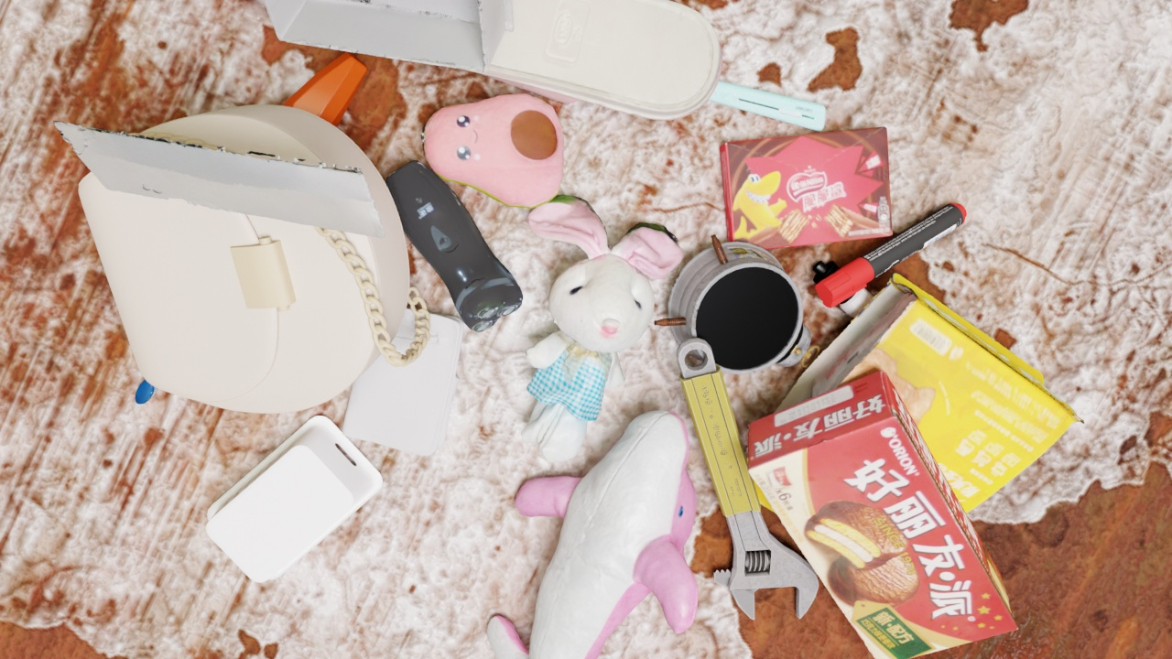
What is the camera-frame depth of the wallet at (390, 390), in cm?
67.5
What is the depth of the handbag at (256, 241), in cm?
60.1
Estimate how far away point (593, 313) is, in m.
0.587
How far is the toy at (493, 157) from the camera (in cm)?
64.9
